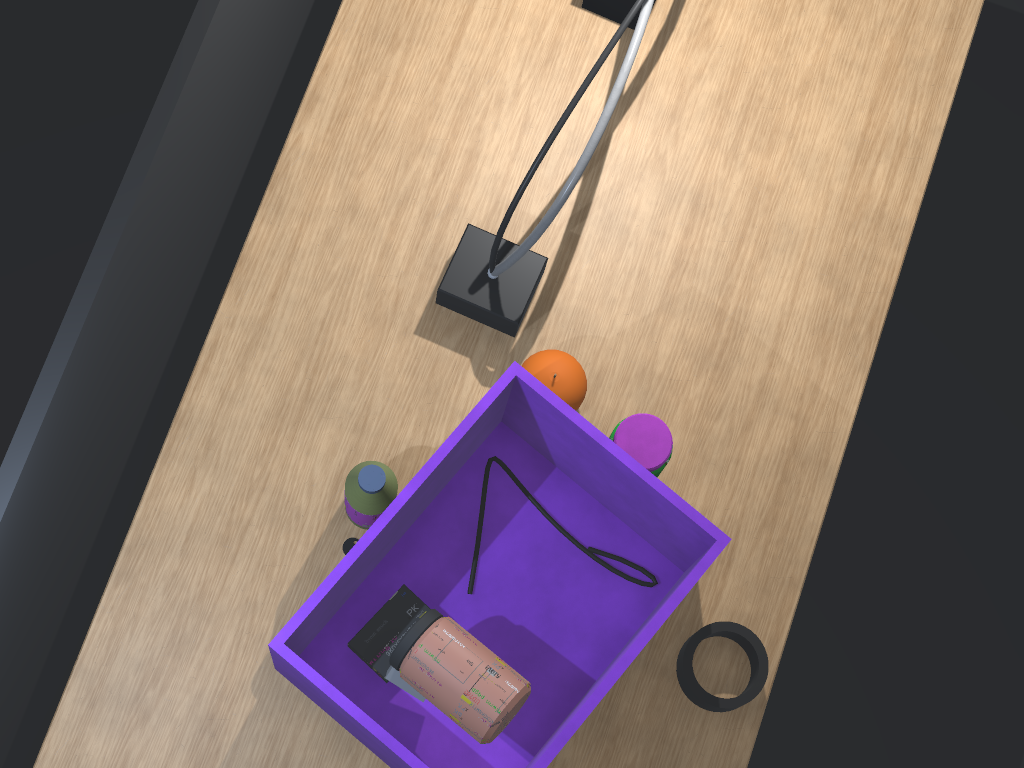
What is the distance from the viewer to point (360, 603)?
2.35 metres

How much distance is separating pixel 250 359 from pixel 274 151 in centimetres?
41.6

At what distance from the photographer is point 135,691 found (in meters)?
2.31

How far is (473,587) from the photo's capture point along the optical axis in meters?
2.37

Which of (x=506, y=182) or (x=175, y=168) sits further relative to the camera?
(x=506, y=182)

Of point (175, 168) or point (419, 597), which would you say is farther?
point (419, 597)

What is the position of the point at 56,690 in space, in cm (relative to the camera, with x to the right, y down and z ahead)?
(-56.0, 37.7, 252.6)

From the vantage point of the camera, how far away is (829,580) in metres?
3.23

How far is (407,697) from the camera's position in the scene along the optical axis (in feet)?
7.64

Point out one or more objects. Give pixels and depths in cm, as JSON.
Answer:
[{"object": "box", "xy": [387, 630], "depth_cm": 231.6}]

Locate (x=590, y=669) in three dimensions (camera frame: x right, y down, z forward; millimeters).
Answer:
(90, 327, 2352)

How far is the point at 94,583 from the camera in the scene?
99.43 inches

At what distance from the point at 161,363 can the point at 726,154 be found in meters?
0.73

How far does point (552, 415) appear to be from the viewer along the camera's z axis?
2.23 metres

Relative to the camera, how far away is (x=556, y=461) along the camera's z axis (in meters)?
2.39

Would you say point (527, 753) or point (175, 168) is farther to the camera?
point (527, 753)

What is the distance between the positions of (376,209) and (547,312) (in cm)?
24.1

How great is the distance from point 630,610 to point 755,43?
2.403 feet
